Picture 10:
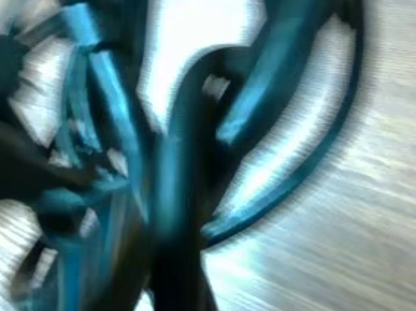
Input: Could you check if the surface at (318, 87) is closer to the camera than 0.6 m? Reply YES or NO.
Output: YES.
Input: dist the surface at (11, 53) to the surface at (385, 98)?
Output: About 0.223 m.
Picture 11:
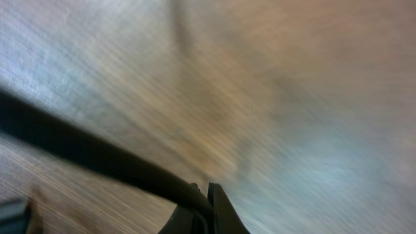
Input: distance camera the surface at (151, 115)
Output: About 0.097 m.
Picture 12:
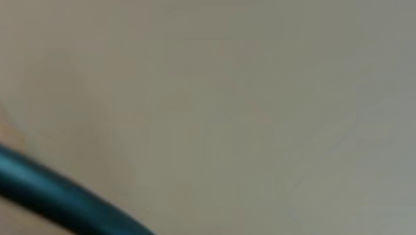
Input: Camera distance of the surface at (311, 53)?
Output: About 0.326 m.
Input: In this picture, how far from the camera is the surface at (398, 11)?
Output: About 0.292 m.
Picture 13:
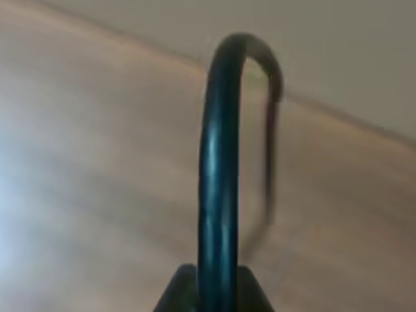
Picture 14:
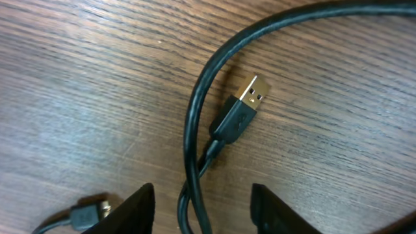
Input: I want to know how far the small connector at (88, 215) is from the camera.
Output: About 0.125 m.
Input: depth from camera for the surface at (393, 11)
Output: About 0.080 m.
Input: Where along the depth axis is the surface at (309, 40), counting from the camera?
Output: About 0.087 m.
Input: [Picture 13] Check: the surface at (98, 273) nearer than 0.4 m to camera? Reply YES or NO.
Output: NO.
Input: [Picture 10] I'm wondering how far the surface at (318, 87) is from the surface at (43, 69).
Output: About 0.263 m.
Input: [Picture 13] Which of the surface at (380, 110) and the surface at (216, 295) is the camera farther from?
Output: The surface at (380, 110).
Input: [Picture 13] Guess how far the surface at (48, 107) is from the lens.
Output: About 0.591 m.
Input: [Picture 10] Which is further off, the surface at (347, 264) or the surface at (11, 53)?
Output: The surface at (347, 264).
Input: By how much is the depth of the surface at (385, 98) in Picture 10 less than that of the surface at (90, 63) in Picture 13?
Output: 0.331 m.
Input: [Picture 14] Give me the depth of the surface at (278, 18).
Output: About 0.080 m.
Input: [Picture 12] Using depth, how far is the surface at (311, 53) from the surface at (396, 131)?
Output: About 0.103 m.
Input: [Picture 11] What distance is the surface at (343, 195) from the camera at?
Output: About 0.104 m.
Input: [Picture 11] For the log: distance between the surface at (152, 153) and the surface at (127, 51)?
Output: About 0.048 m.
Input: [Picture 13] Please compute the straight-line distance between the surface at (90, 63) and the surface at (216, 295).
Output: About 0.584 m.
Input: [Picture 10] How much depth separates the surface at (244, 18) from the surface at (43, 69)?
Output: About 0.085 m.
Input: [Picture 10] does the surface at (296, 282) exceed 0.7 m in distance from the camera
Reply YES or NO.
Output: NO.
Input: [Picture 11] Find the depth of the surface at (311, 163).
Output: About 0.100 m.
